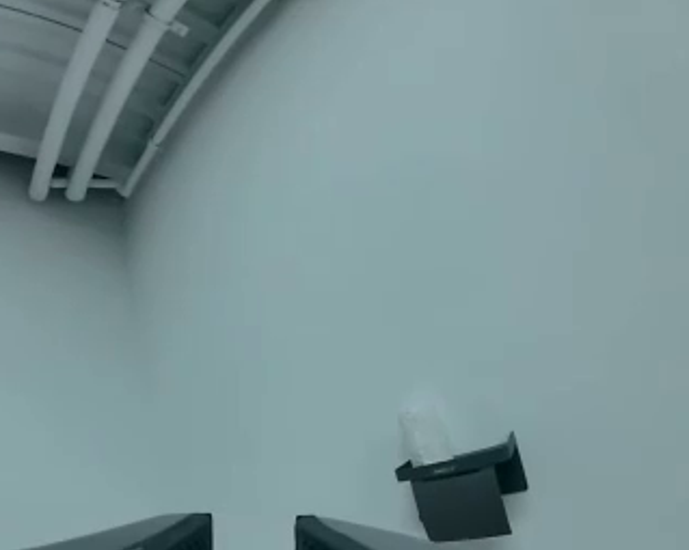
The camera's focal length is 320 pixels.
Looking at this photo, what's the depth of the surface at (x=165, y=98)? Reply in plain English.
Measured from the camera, the surface at (x=165, y=98) is 155.0 centimetres away.
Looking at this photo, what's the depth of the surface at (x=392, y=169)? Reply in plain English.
Measured from the camera, the surface at (x=392, y=169) is 73.6 centimetres away.
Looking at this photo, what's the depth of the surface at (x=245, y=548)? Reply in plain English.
Measured from the camera, the surface at (x=245, y=548) is 69.4 centimetres away.
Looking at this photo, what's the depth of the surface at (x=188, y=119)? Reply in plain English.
Measured from the camera, the surface at (x=188, y=119) is 134.8 centimetres away.
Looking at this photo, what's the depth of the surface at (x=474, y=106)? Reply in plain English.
Measured from the camera, the surface at (x=474, y=106) is 66.1 centimetres away.
